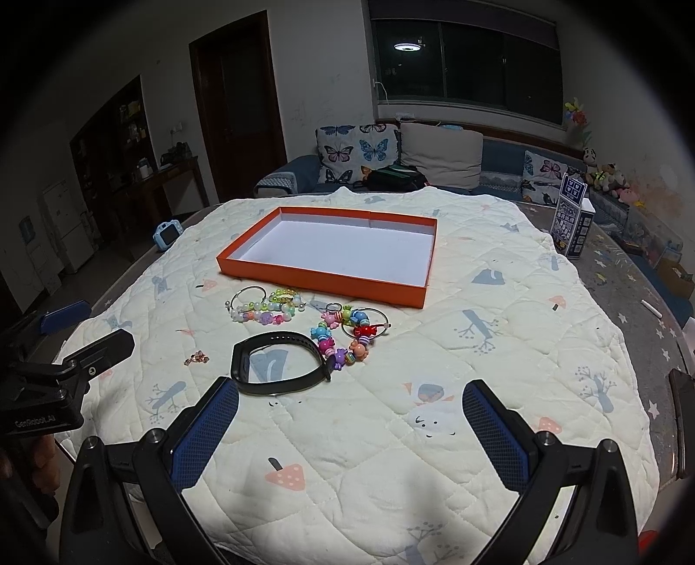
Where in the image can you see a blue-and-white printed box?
[574, 226]

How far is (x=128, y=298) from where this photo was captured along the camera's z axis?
36.9 centimetres

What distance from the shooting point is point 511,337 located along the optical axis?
237 mm

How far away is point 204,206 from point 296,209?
2.66 metres

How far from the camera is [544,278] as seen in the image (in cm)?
29.8

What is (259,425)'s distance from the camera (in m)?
0.20

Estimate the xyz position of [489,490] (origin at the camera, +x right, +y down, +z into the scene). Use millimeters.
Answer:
(99, 134, 133)

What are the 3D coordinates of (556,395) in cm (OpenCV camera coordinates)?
(18.8, 8.6, 17.7)

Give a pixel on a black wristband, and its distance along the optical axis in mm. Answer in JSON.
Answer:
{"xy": [278, 363], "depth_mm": 246}

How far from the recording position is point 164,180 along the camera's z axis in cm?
180.5

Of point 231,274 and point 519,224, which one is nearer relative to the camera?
point 231,274

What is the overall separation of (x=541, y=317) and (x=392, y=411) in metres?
0.21

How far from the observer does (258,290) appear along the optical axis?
340 mm

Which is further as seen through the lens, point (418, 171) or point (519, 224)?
point (418, 171)

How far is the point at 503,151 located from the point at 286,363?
2151 mm

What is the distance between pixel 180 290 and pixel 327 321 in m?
0.26

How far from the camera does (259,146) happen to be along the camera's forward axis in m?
2.06

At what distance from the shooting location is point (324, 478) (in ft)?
0.52

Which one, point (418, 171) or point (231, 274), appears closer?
point (231, 274)

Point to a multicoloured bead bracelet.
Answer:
[343,339]
